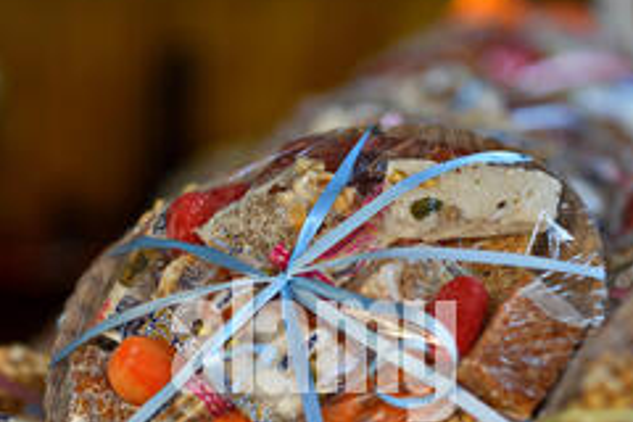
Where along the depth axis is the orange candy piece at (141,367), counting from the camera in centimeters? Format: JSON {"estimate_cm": 66.7}
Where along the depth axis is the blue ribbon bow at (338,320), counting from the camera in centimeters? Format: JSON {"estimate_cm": 64.6}
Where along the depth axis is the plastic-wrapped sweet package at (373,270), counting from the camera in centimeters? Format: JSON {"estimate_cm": 66.1}
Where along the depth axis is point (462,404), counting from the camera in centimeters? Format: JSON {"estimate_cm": 64.5}
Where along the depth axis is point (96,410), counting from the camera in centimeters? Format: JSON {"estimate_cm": 68.5}
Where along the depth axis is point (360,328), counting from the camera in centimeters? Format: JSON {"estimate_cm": 64.7}
